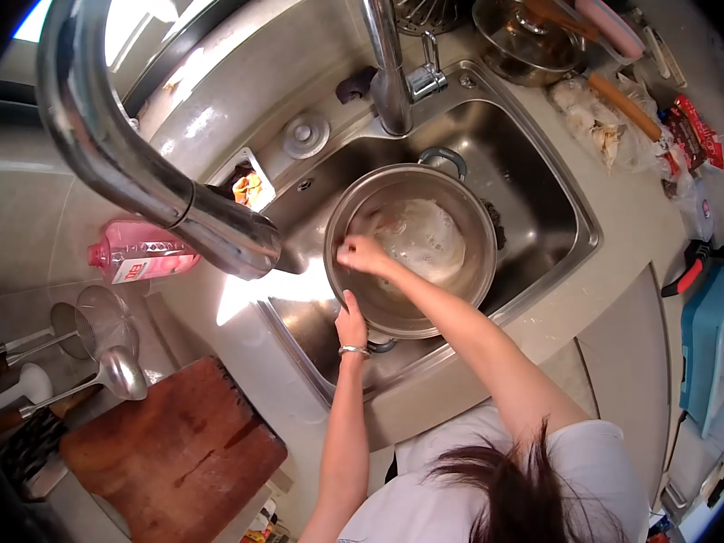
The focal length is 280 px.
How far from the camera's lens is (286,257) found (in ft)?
2.076

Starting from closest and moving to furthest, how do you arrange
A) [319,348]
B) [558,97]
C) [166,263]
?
[558,97] < [166,263] < [319,348]

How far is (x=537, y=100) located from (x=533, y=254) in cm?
32.7

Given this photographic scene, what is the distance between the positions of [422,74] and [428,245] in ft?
1.214

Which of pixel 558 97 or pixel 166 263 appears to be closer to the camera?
pixel 558 97

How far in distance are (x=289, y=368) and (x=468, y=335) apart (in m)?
0.319

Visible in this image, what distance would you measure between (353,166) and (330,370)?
1.354 ft

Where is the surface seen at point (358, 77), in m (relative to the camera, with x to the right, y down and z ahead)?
(-0.008, -0.328, 0.387)

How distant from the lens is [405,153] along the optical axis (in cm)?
51.0

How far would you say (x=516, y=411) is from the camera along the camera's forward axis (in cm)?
22.1

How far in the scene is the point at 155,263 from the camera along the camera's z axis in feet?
1.211

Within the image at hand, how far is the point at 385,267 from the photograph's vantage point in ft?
1.440

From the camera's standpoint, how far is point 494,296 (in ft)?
1.749

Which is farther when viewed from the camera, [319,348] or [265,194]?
[319,348]

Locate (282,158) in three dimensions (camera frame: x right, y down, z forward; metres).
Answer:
(-0.137, -0.194, 0.436)

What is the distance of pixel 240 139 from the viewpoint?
39.6 cm

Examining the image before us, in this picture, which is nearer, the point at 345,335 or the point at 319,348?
the point at 345,335

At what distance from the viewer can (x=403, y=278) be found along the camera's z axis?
41.1 cm

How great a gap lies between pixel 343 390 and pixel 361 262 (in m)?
0.217

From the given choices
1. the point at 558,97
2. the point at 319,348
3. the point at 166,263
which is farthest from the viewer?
the point at 319,348

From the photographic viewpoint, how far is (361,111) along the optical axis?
40.5cm

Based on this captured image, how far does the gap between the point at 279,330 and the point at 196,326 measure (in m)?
0.209

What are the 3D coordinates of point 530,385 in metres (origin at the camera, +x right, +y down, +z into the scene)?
(0.169, 0.115, 0.226)
